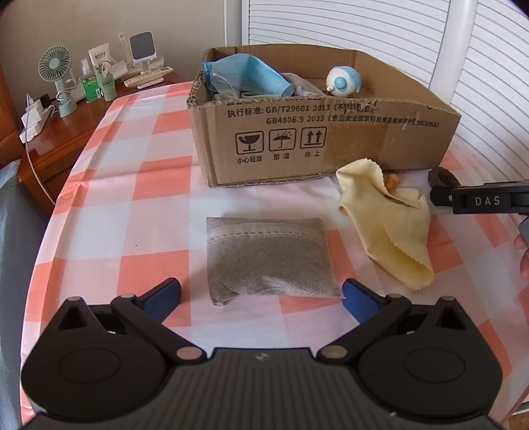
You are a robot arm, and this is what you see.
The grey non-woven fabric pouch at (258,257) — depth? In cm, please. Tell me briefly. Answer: Roughly 14.5 centimeters from the viewpoint.
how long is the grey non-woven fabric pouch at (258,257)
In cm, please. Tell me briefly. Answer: Probably 7.9 centimeters.
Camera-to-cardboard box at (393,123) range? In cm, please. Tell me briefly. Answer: 17.4 centimeters or so.
